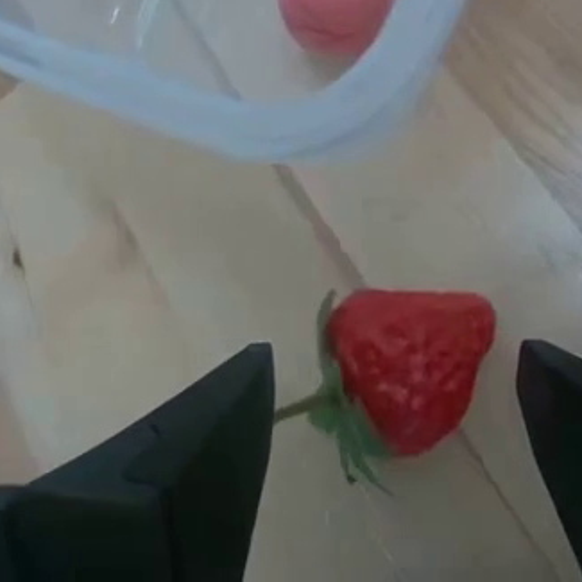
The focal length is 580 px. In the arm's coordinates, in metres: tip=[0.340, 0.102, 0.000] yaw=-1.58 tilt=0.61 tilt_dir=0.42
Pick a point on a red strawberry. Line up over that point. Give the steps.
Red strawberry: pixel (410, 359)
Where the gripper would land: (399, 362)
Gap right in the image ≈ 0.003 m
Gap up in the image ≈ 0.001 m
Image right, in the arm's axes = (cos(yaw), sin(yaw)) = (cos(-1.58), sin(-1.58)) = (-0.009, -1.000)
Image up, in the arm's axes = (-sin(yaw), cos(yaw)) = (1.000, -0.009)
Move = gap right × image right + gap up × image up = 0.003 × (-0.009, -1.000) + 0.001 × (1.000, -0.009) = (0.001, -0.003) m
New position = tip + move = (0.340, 0.102) + (0.001, -0.003) = (0.341, 0.099) m
Length of the move = √(0.001² + (-0.003)²) = 0.003 m
Lined up before moving (within 0.02 m)? 0.003 < 0.02, so yes
